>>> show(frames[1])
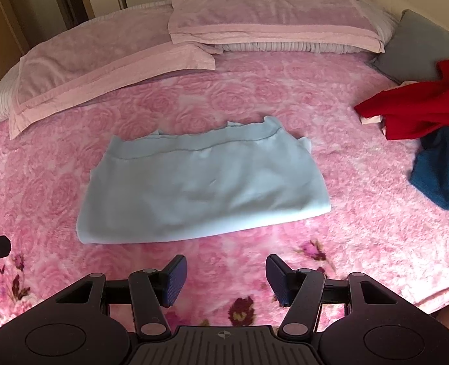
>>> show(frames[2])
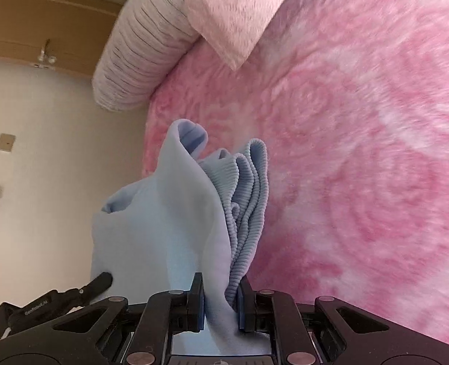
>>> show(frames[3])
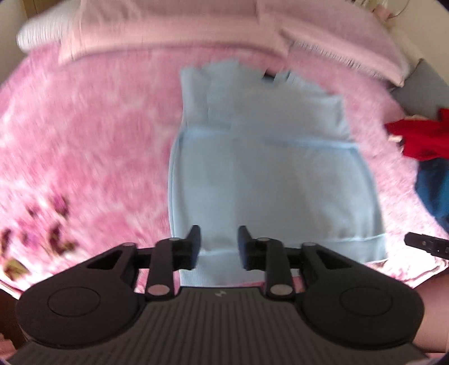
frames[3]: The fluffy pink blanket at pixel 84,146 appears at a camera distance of 370 millimetres.
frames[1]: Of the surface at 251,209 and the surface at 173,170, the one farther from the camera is the surface at 173,170.
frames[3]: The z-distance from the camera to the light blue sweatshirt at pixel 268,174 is 390 millimetres.
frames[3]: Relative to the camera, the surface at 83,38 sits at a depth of 424 millimetres.
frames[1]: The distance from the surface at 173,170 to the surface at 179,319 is 286 millimetres.
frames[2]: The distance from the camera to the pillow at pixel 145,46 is 430 millimetres.
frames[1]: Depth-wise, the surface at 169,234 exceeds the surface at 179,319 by 77 millimetres.
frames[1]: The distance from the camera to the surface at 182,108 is 621 millimetres.
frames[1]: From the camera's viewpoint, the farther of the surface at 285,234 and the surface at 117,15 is the surface at 117,15.
